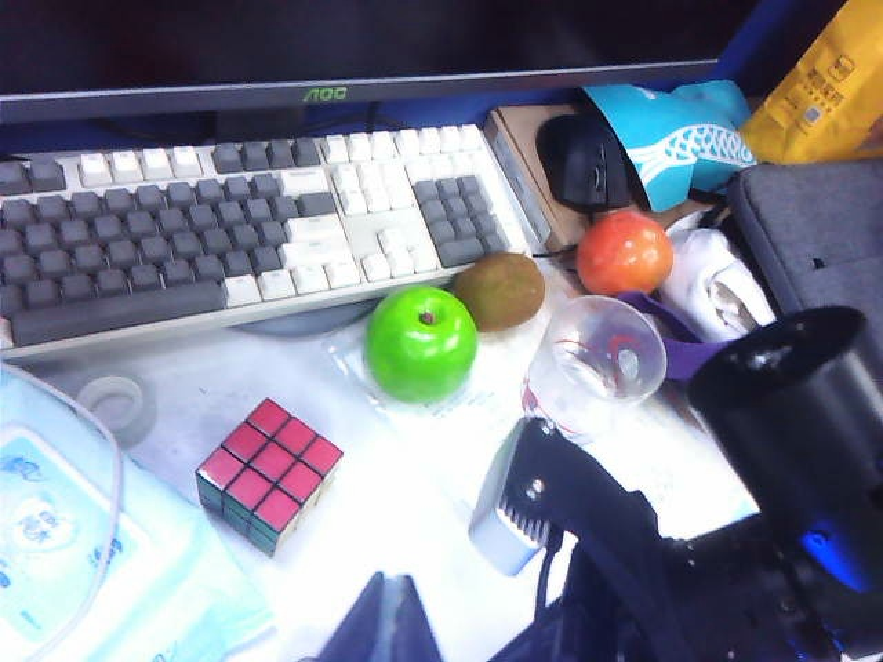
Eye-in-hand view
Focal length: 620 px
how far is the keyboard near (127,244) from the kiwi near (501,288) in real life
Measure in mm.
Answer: about 254 millimetres
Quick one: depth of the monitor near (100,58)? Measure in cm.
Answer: about 28.0 centimetres
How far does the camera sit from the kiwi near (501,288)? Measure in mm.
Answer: about 462 millimetres
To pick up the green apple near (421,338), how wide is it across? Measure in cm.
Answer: about 7.5 centimetres
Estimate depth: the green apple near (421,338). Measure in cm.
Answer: about 40.6 centimetres
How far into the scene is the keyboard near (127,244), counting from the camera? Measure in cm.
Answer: about 40.8 centimetres
